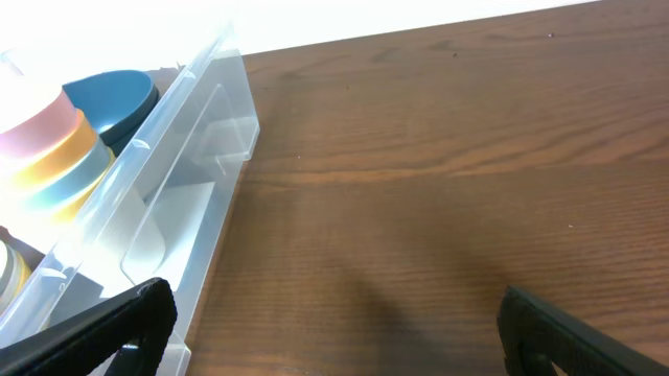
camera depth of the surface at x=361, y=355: 21cm
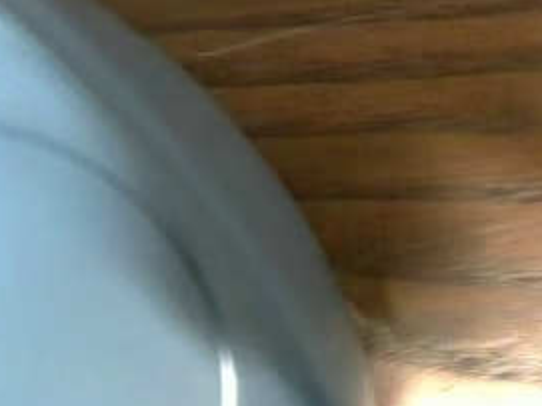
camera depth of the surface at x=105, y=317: 12cm
